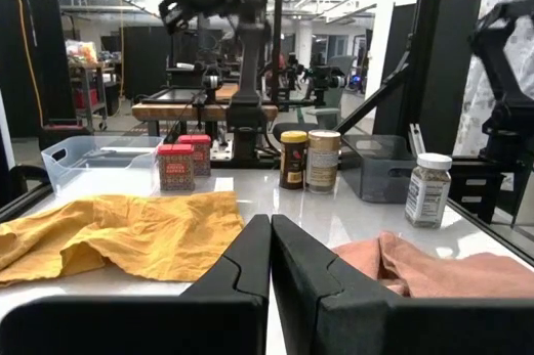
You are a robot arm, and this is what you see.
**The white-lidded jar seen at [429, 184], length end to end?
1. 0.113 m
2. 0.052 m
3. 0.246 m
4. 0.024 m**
1

